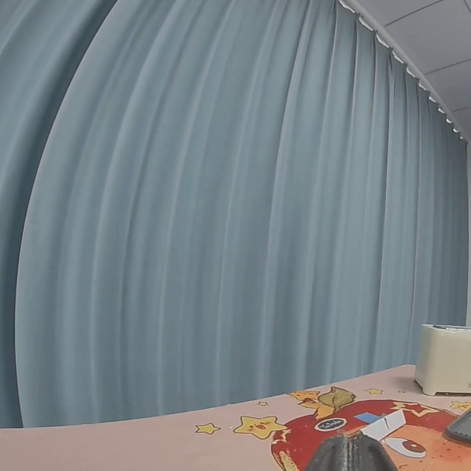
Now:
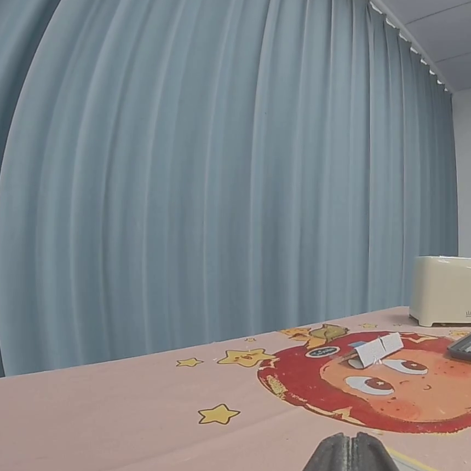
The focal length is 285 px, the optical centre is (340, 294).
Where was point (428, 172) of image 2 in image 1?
[440, 221]
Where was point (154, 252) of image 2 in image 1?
[172, 296]
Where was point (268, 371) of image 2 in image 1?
[281, 446]
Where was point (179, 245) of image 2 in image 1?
[196, 290]
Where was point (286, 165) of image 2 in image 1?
[304, 216]
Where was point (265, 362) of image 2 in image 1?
[277, 434]
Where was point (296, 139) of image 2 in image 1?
[315, 191]
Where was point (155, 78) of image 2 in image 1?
[183, 124]
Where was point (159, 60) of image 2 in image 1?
[188, 107]
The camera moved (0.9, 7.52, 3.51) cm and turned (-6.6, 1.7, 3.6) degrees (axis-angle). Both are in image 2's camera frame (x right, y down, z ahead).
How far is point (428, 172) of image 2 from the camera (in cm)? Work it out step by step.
In image 1: (440, 221)
Lens distortion: too large to triangulate
Estimated depth: about 221.3 cm
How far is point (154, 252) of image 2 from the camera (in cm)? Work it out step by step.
In image 1: (172, 296)
Lens distortion: too large to triangulate
Estimated depth: about 78.2 cm
